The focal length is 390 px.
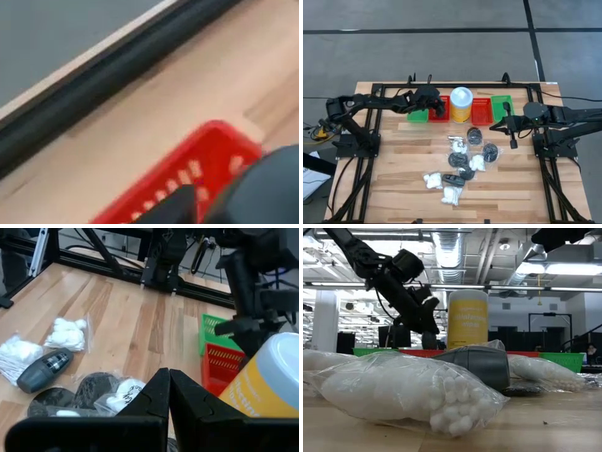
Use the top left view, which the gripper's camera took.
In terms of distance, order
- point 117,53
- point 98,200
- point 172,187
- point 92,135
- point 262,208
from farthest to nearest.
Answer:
1. point 117,53
2. point 92,135
3. point 98,200
4. point 172,187
5. point 262,208

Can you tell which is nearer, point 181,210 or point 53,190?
point 181,210

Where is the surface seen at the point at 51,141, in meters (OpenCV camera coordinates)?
(-0.057, 0.018, 0.255)

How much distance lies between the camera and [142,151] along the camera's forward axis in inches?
9.49

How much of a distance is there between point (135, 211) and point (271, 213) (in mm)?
108

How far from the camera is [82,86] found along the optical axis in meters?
0.264

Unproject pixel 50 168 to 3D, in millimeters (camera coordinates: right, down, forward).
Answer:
(-56, 33, 244)

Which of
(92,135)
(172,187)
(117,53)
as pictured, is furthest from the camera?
(117,53)

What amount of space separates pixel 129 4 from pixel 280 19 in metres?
1.314

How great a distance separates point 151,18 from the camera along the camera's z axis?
287 millimetres

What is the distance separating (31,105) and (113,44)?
0.065m

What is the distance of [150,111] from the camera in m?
0.258

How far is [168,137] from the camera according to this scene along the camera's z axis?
0.244 meters

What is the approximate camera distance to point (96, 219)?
16.7 centimetres

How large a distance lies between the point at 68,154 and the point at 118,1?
4.561 ft

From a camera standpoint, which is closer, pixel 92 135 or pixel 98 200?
pixel 98 200

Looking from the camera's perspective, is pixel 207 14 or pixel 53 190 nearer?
pixel 53 190

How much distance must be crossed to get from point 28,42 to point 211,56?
4.293ft

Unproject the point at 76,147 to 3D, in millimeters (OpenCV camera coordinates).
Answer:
(-42, 22, 250)

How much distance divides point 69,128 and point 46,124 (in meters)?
0.013

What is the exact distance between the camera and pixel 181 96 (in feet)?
0.855

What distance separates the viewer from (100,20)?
1516mm

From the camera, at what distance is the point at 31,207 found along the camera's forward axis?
231mm
